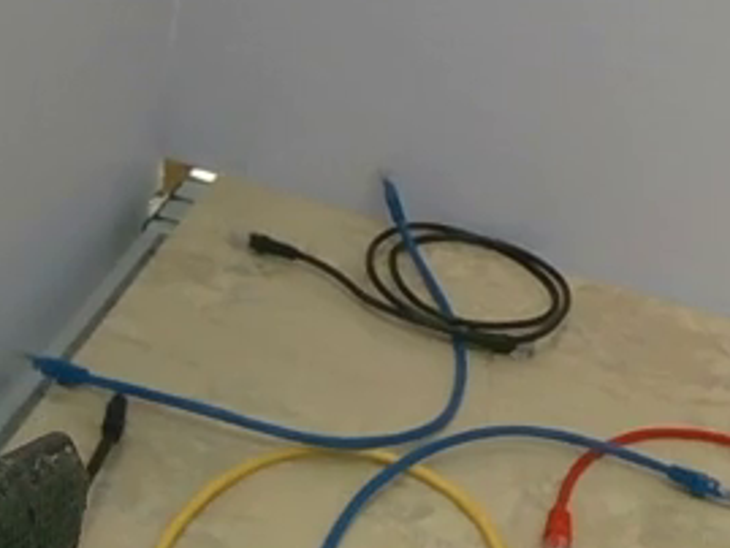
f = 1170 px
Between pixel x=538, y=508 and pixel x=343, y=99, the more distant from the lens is pixel x=343, y=99.
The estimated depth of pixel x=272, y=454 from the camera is 62 cm.
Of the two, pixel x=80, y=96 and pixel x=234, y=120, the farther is pixel x=234, y=120.
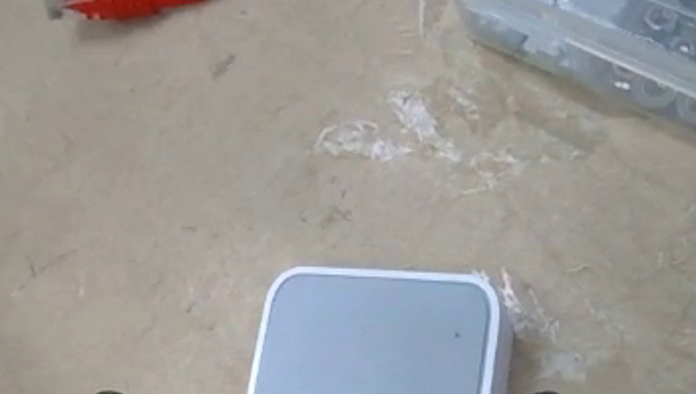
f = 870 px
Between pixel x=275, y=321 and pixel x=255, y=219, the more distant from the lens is pixel x=255, y=219.
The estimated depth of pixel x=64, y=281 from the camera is 31 cm.
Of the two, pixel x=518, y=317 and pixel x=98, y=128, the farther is pixel x=98, y=128.
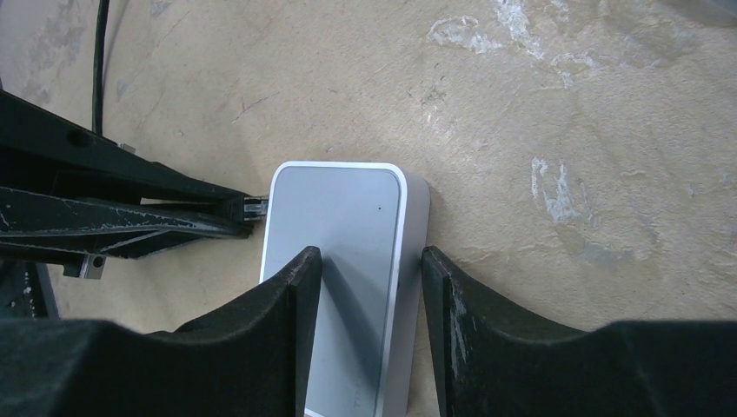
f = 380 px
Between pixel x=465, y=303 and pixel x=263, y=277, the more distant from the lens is pixel x=263, y=277.
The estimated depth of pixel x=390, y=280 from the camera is 14 cm.
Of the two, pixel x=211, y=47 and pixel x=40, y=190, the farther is pixel x=211, y=47.
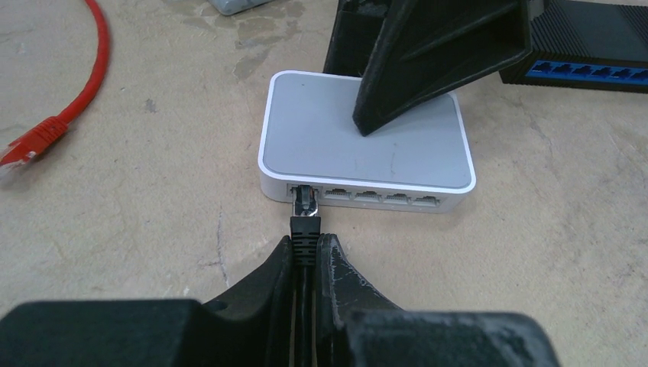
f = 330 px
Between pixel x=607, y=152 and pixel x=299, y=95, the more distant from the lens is pixel x=607, y=152.
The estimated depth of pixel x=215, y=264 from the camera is 14 cm.
